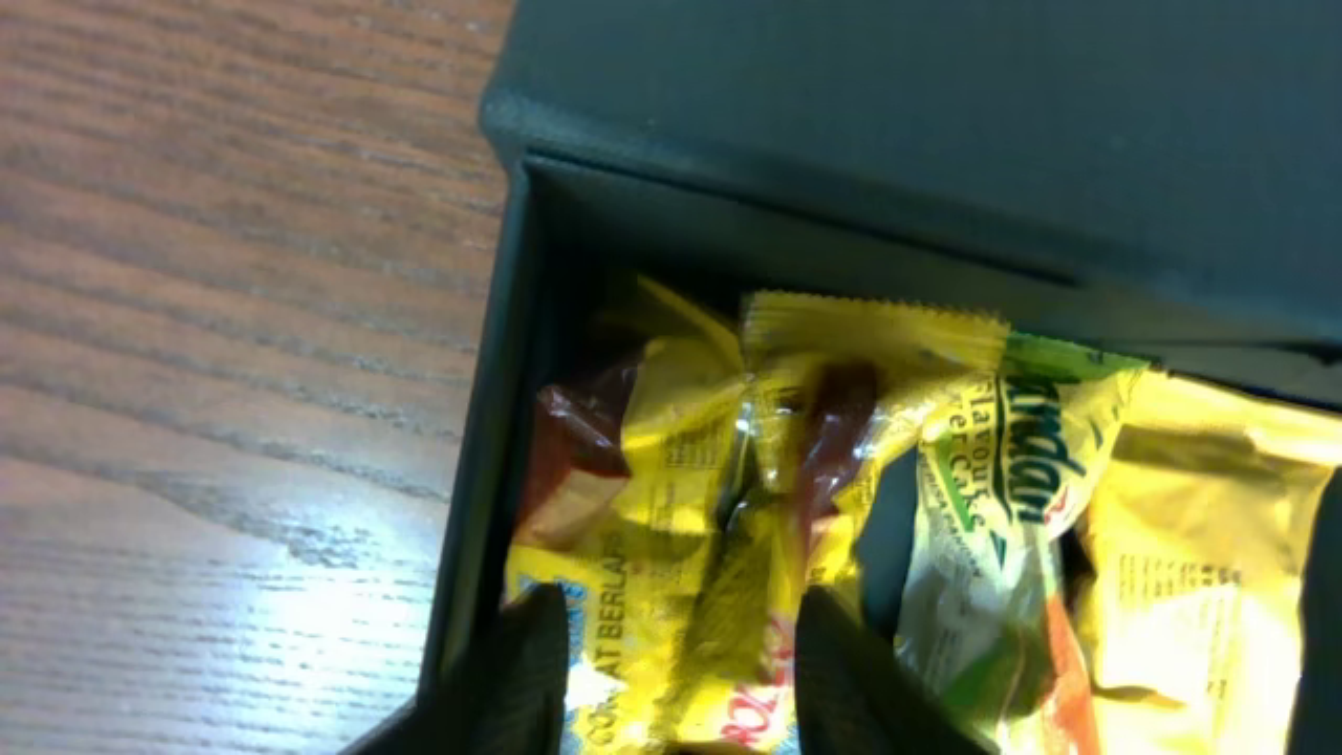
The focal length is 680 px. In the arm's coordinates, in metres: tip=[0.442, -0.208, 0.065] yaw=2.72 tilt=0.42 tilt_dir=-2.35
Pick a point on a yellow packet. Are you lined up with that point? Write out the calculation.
Yellow packet: pixel (1204, 506)
Going straight down, the gripper lands at: (645, 557)
Error right in the image ~ 0.121 m
Error up in the image ~ 0.005 m
Image right, in the arm's axes = (cos(yaw), sin(yaw)) = (cos(2.72), sin(2.72)) = (-0.912, 0.409)
Image up, in the arm's axes = (-sin(yaw), cos(yaw)) = (-0.409, -0.912)
Move = error right * image right + error up * image up = 0.121 * (-0.912, 0.409) + 0.005 * (-0.409, -0.912) = (-0.112, 0.045) m
New position = tip + move = (0.442, -0.208) + (-0.112, 0.045) = (0.330, -0.163) m
Length of the move = sqrt((-0.112)**2 + 0.045**2) = 0.121 m
Lined up (within 0.02 m)? 0.121 >= 0.02, so no
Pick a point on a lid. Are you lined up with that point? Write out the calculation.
Lid: pixel (1087, 143)
Going straight down, the gripper lands at: (645, 557)
Error right in the image ~ 0.056 m
Error up in the image ~ 0.067 m
Image right, in the arm's axes = (cos(yaw), sin(yaw)) = (cos(2.72), sin(2.72)) = (-0.912, 0.409)
Image up, in the arm's axes = (-sin(yaw), cos(yaw)) = (-0.409, -0.912)
Move = error right * image right + error up * image up = 0.056 * (-0.912, 0.409) + 0.067 * (-0.409, -0.912) = (-0.078, -0.038) m
New position = tip + move = (0.442, -0.208) + (-0.078, -0.038) = (0.364, -0.246) m
Length of the move = sqrt((-0.078)**2 + (-0.038)**2) = 0.087 m
Lined up (within 0.02 m)? 0.087 >= 0.02, so no
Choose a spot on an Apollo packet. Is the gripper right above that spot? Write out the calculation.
Apollo packet: pixel (1018, 439)
Going straight down, the gripper lands at: (645, 557)
Error right in the image ~ 0.076 m
Error up in the image ~ 0.020 m
Image right, in the arm's axes = (cos(yaw), sin(yaw)) = (cos(2.72), sin(2.72)) = (-0.912, 0.409)
Image up, in the arm's axes = (-sin(yaw), cos(yaw)) = (-0.409, -0.912)
Move = error right * image right + error up * image up = 0.076 * (-0.912, 0.409) + 0.020 * (-0.409, -0.912) = (-0.077, 0.013) m
New position = tip + move = (0.442, -0.208) + (-0.077, 0.013) = (0.365, -0.195) m
Length of the move = sqrt((-0.077)**2 + 0.013**2) = 0.078 m
Lined up (within 0.02 m)? 0.078 >= 0.02, so no
